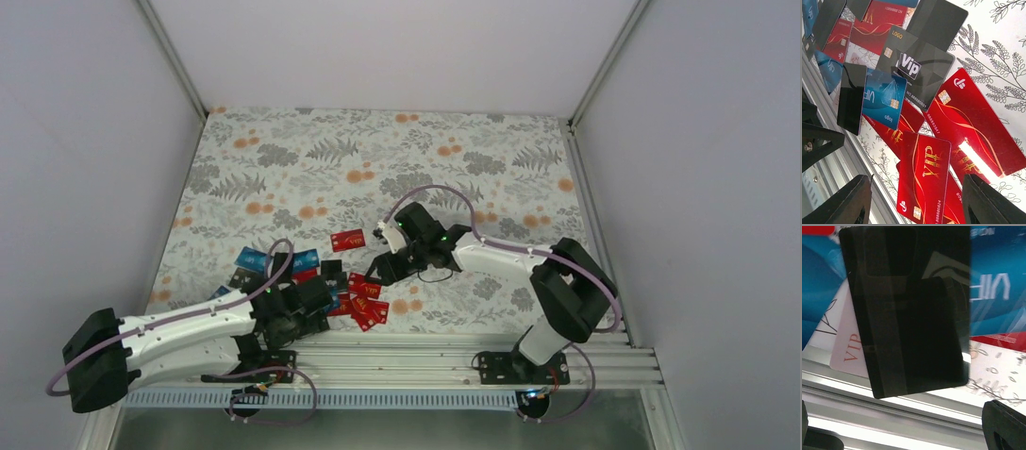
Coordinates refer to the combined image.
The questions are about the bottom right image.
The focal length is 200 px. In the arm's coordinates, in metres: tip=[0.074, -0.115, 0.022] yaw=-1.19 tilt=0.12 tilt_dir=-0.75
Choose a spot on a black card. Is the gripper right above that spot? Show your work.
Black card: at (908, 310)
Spot straight below the gripper: (892, 388)
Error right in the picture ≈ 0.008 m
Error up in the picture ≈ 0.044 m
Picture right, in the arm's axes = (cos(yaw), sin(yaw)) = (cos(-1.19), sin(-1.19)) = (0.372, -0.928)
Picture up, in the arm's axes = (-sin(yaw), cos(yaw)) = (0.928, 0.372)
Move = error right × picture right + error up × picture up = 0.008 × (0.372, -0.928) + 0.044 × (0.928, 0.372) = (0.044, 0.009) m
Goal = tip + move = (0.074, -0.115) + (0.044, 0.009) = (0.118, -0.106) m
Distance to move = √(0.044² + 0.009²) = 0.045 m
Lined up (within 0.02 m)? 0.045 ≥ 0.02, so no
